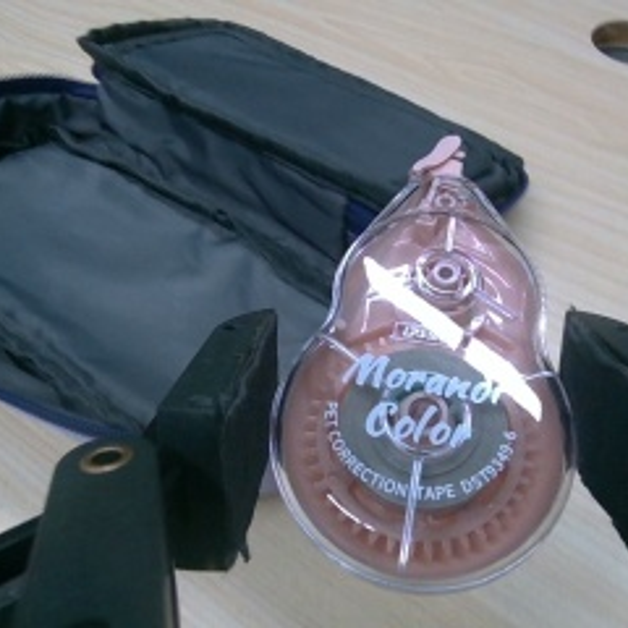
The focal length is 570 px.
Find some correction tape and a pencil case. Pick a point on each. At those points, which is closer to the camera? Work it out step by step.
Correction tape: at (422, 456), depth ~ 7.6 cm
Pencil case: at (61, 215), depth ~ 25.7 cm
Depths: 7.6 < 25.7
Closer to the camera: correction tape
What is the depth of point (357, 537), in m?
0.076
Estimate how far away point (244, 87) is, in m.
0.270
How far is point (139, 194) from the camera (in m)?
0.265
